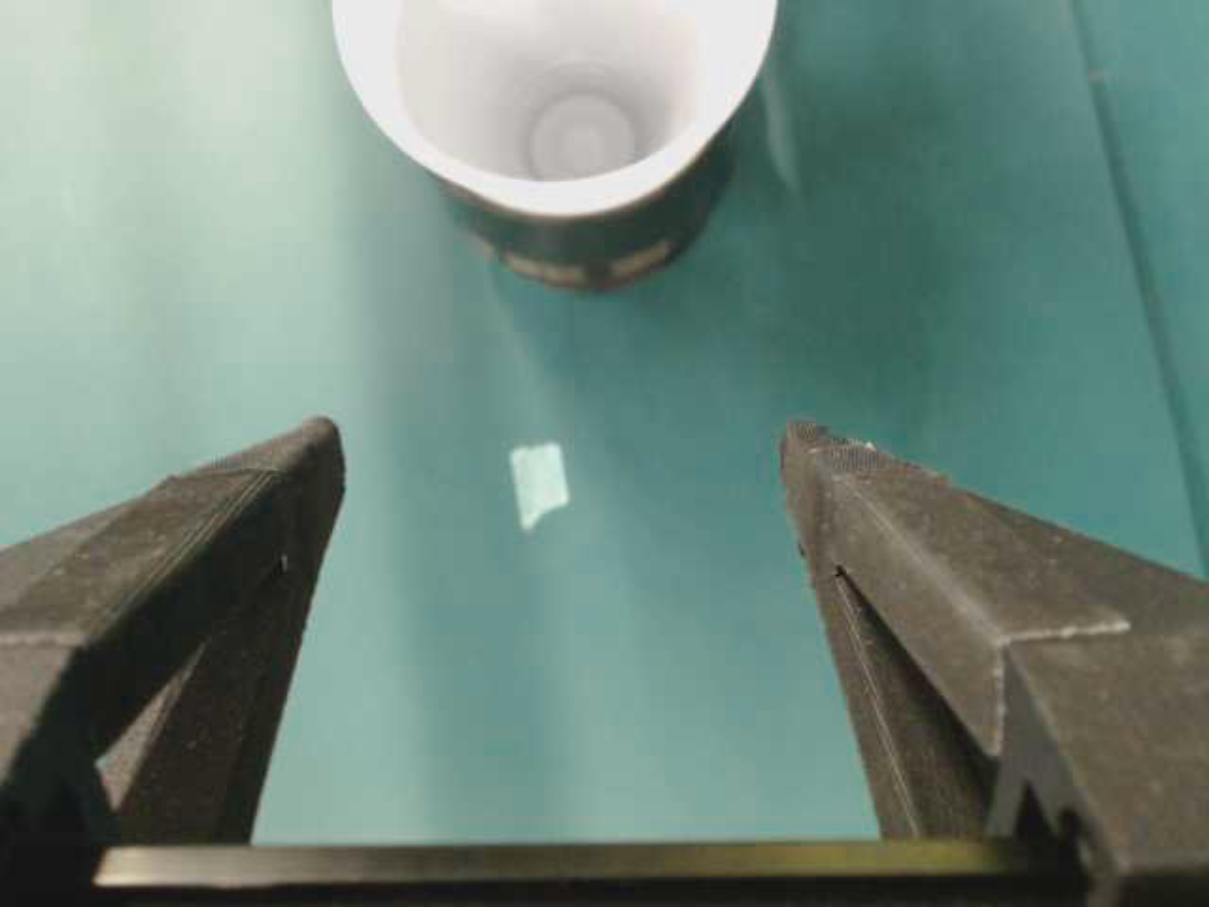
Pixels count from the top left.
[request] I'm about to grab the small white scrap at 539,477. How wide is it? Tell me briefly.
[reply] Around 12 mm, I'd say.
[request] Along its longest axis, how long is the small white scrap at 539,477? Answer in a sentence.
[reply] My estimate is 17 mm.
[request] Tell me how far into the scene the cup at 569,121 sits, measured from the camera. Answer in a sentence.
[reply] The depth is 295 mm.
